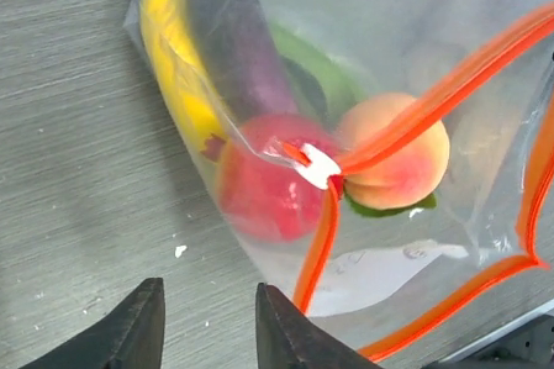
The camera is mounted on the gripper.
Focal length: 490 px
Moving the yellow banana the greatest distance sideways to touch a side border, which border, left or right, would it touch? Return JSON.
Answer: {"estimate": "right"}
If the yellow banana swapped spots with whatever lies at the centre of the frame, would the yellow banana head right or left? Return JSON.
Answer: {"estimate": "right"}
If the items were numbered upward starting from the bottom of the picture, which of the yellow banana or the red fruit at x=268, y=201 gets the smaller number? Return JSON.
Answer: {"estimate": "the red fruit"}
